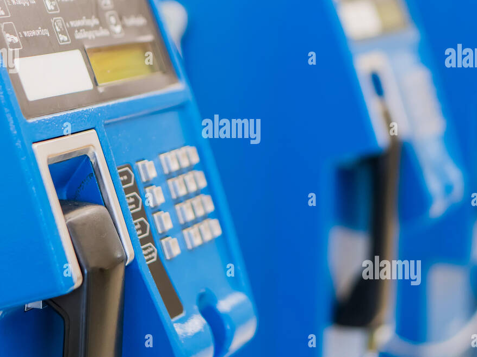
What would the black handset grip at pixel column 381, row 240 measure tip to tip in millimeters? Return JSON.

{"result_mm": 224}

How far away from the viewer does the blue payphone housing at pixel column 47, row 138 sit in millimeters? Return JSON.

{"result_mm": 939}

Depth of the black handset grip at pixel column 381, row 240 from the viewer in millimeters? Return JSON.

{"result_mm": 1399}

